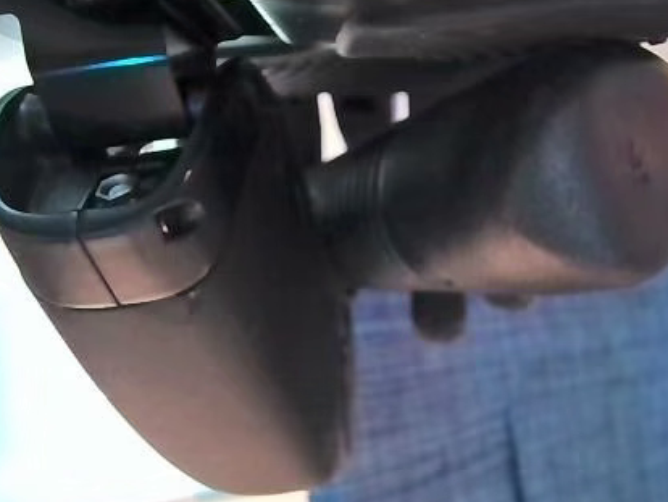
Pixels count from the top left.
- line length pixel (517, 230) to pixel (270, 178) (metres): 0.034
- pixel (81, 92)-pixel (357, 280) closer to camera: pixel (81, 92)
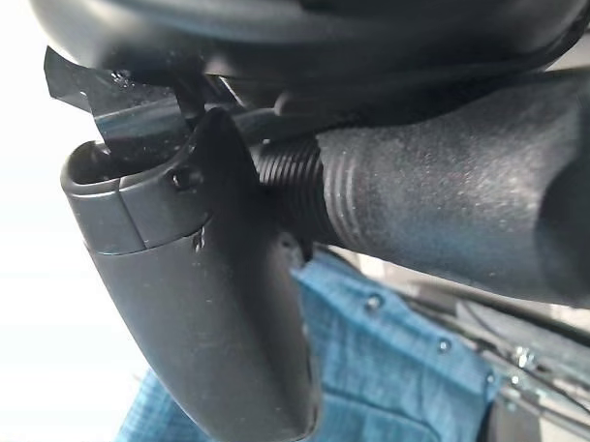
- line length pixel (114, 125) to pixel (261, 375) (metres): 0.069
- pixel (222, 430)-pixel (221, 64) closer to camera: pixel (221, 64)
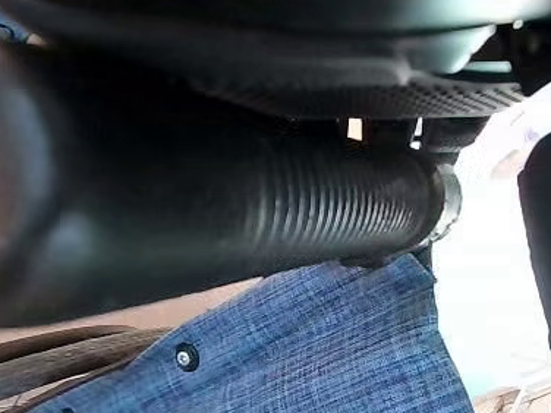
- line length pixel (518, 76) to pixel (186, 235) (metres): 0.055
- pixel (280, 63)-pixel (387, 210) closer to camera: pixel (280, 63)
